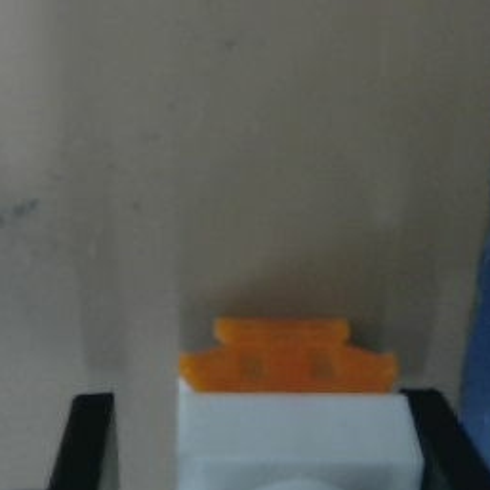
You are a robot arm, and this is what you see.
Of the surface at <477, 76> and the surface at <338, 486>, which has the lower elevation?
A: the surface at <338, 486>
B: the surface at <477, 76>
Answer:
B
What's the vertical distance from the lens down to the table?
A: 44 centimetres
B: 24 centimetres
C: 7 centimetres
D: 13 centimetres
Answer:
D
